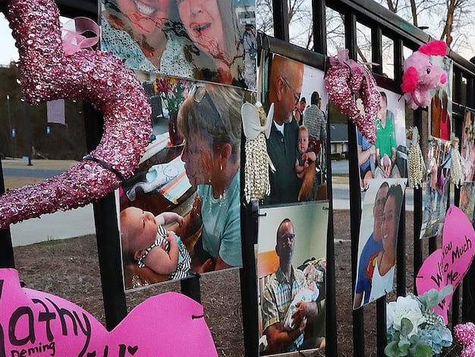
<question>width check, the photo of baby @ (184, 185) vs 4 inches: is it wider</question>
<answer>Yes.</answer>
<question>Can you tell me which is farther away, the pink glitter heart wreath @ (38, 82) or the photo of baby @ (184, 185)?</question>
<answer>The photo of baby.</answer>
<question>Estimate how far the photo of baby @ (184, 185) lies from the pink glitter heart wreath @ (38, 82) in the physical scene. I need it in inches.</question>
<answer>8.2 inches.</answer>
